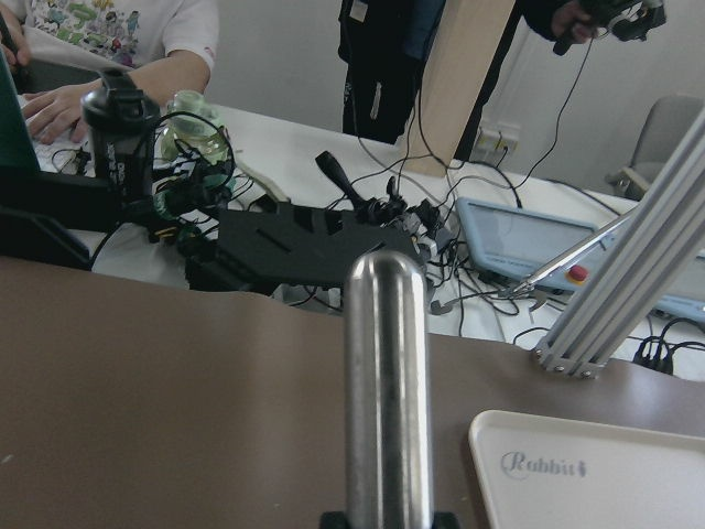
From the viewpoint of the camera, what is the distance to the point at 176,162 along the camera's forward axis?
2.424 feet

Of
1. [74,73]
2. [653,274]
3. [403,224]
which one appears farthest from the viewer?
[74,73]

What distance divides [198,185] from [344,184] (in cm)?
26.4

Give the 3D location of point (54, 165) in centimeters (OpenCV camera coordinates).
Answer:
(-45.2, -15.4, 77.5)

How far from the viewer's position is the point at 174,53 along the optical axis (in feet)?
3.60

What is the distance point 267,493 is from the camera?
38.5cm

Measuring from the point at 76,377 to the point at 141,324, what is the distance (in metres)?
0.07

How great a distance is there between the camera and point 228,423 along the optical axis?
420mm

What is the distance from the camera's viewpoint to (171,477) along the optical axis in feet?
1.23

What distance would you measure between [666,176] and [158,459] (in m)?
0.46

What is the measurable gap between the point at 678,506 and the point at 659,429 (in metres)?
0.09

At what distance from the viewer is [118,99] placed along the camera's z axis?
2.050 ft

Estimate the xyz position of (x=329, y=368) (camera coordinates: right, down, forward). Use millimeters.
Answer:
(-22, 97, 490)

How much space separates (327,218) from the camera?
65.0 centimetres

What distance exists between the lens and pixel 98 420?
0.39 meters

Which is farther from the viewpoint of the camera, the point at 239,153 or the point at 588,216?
the point at 588,216

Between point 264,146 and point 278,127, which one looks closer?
point 264,146

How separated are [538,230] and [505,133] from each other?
161.3cm

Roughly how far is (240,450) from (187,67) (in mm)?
900

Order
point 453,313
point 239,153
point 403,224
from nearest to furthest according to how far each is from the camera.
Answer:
1. point 453,313
2. point 403,224
3. point 239,153

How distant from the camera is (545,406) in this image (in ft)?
1.70

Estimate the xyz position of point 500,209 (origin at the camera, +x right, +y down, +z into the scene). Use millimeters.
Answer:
(283, -111, 983)

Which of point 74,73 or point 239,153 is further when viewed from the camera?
point 74,73
